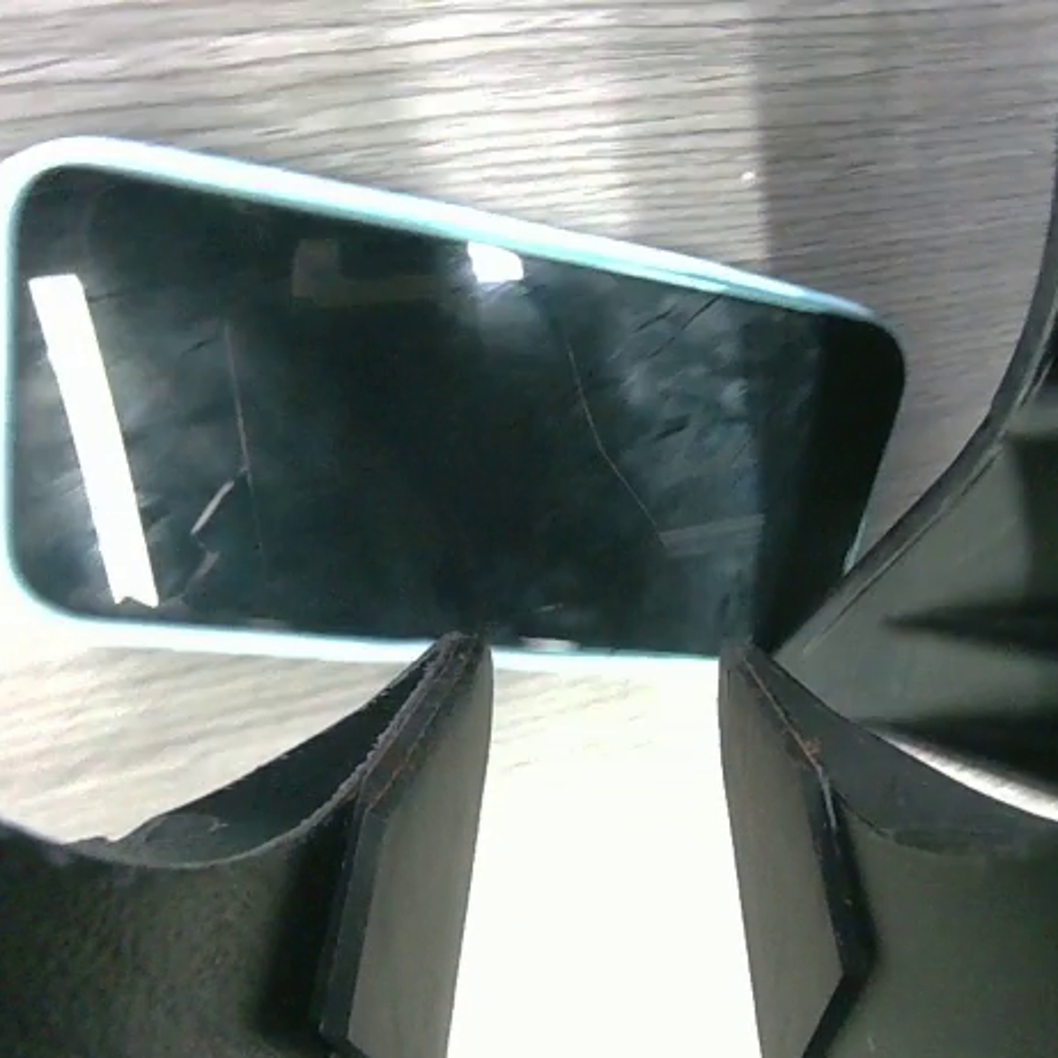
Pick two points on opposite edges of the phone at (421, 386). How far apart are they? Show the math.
Actual size ≈ 8.1 cm
Opposite edges: (369, 658), (456, 208)
Apparent size = √((456 - 369)² + (658 - 208)²) = 458 px
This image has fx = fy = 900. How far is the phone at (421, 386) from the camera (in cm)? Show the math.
Depth = focal length × actual size / apparent size = 900 × 8.1 / 458 = 15.9 cm
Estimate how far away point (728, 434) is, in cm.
17.6
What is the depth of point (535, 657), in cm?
17.8
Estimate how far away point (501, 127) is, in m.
0.15
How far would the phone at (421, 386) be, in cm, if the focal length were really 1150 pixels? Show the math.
Depth = focal length × actual size / apparent size = 1150 × 8.1 / 458 = 20.3 cm
